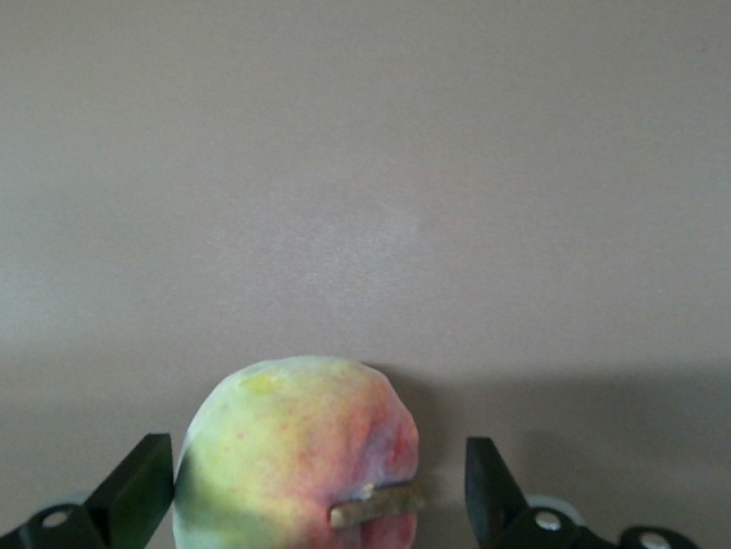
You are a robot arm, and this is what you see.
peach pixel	(298, 464)
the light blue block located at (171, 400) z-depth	not visible
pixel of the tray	not in the image
